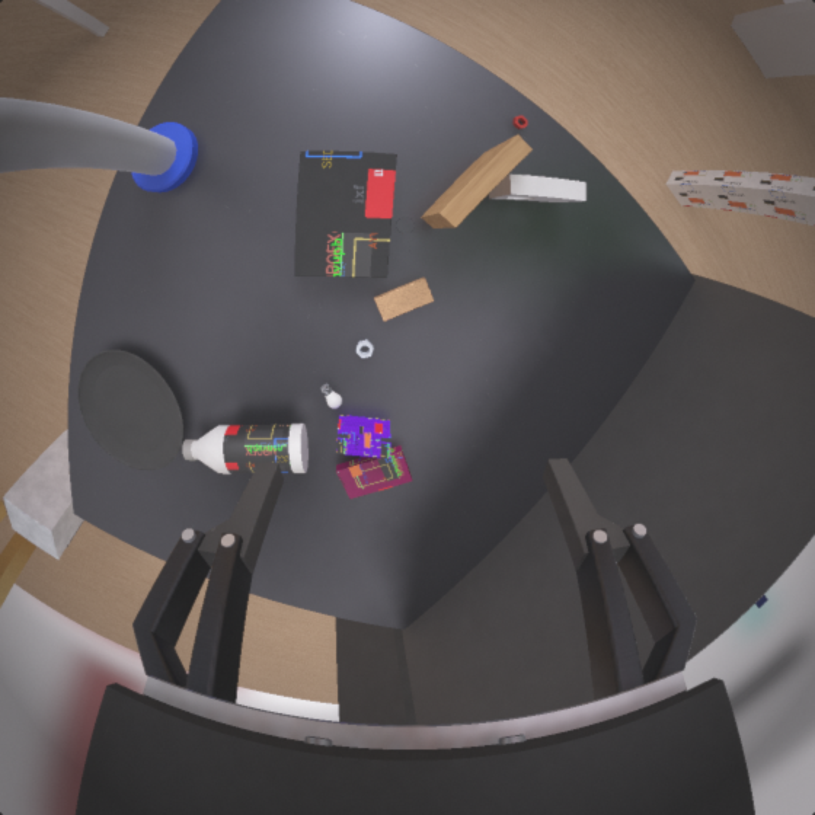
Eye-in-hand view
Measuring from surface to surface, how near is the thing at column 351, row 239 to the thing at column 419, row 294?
20 millimetres
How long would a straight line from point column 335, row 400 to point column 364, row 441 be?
66 millimetres
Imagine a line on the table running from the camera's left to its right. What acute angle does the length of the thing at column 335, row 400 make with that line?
61 degrees
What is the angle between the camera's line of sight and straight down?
29 degrees
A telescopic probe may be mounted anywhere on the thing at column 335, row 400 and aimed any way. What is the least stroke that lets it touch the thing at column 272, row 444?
43 millimetres
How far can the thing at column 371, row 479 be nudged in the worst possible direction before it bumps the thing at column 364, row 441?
25 millimetres
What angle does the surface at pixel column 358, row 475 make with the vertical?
90 degrees
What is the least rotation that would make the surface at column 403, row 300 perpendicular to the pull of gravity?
0 degrees
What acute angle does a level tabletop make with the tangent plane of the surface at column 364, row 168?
0 degrees
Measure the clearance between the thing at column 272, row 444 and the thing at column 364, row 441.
45 millimetres
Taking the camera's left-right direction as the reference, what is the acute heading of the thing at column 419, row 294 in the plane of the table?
22 degrees
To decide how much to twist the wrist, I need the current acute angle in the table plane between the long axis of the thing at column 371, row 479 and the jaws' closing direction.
15 degrees
